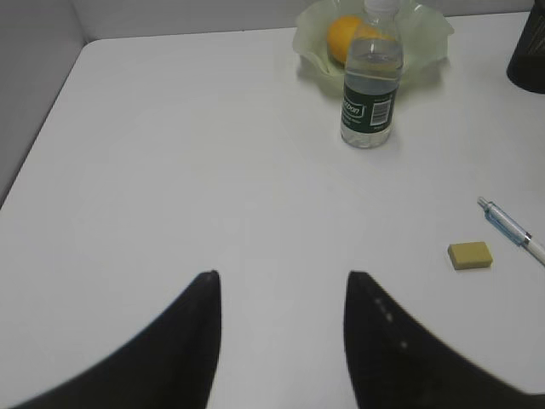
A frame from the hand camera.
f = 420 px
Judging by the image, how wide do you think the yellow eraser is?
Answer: roughly 2.2 cm
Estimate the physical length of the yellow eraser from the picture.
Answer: roughly 3.5 cm
